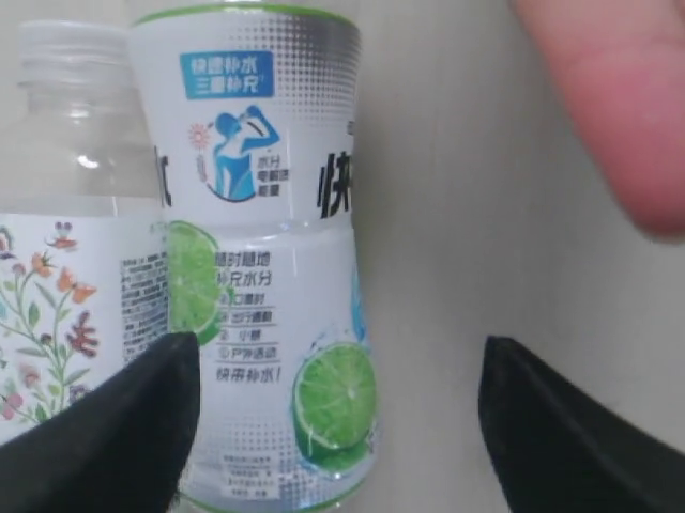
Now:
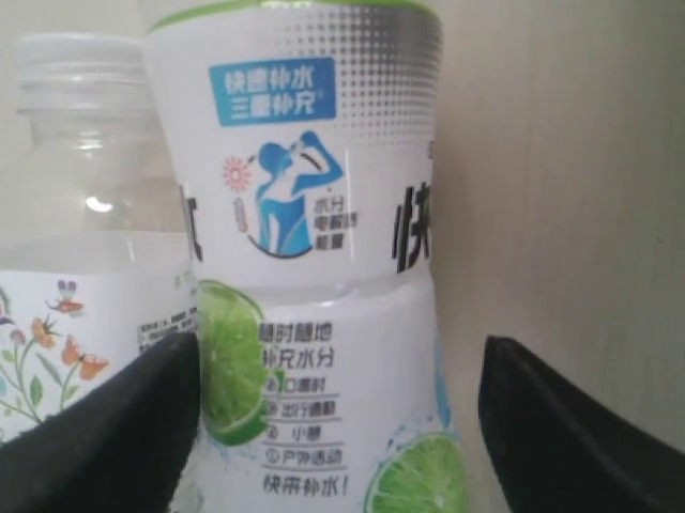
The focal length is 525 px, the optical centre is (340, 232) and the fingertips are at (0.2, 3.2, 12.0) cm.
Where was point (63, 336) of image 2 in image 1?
[59, 267]
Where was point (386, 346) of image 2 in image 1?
[313, 271]
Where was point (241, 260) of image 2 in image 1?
[201, 203]
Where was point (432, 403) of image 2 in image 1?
[348, 320]
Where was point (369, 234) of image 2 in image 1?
[299, 186]
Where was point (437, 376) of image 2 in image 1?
[353, 302]
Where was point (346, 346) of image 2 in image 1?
[281, 271]
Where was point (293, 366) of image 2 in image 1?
[240, 284]
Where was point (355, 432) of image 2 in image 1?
[287, 335]
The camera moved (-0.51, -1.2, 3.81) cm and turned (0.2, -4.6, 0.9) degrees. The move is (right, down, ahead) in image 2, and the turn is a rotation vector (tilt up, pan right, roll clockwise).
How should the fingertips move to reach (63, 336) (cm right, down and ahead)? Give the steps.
In image 1: (59, 267)
Lens distortion: small
Corrected for the turn = (59, 267) rotated by (-0.2, 4.6, -0.9) degrees = (112, 271)
Disparity in y = 271 - 336 = -65 px
Pixels from centre = 271 - 232 = 39 px
Depth = (focal length × move down - pixels from centre × move ahead) / disparity = (525 × (-1.2) - 39 × 3.81) / (-65) = (-630 - 148.59) / (-65) = -778.59 / (-65) = 12.0 cm
Right of the camera ≈ -6.2 cm
Down from the camera ≈ 2.3 cm
Offset = (right, down, depth) - fingertips = (-6.2, 2.3, 12.0) - (0.2, 3.2, 12.0) = (-6.4, -0.9, 0.0) cm
Between the fingers? no
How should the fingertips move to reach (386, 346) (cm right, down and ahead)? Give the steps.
In image 1: (313, 271)
Lens distortion: small
Corrected for the turn = (313, 271) rotated by (-0.2, 4.6, -0.9) degrees = (356, 273)
Disparity in y = 273 - 346 = -73 px
Pixels from centre = 273 - 232 = 41 px
Depth = (focal length × move down - pixels from centre × move ahead) / disparity = (525 × (-1.2) - 41 × 3.81) / (-73) = (-630 - 156.21) / (-73) = -786.21 / (-73) = 10.8 cm
Right of the camera = (x - centre x) × depth / focal length = (386 - 340) × 10.8 / 525 = 0.9 cm
Down from the camera = (y - centre y) × depth / focal length = (346 - 232) × 10.8 / 525 = 2.3 cm
Offset = (right, down, depth) - fingertips = (0.9, 2.3, 10.8) - (0.2, 3.2, 12.0) = (0.7, -0.9, -1.2) cm
Between the fingers? maybe
